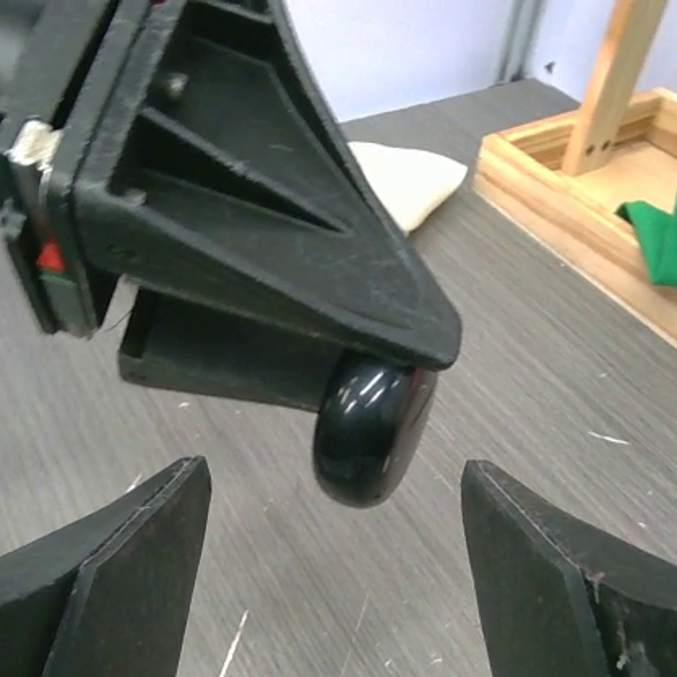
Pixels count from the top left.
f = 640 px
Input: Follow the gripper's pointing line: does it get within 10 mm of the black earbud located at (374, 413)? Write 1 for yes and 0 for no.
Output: 0
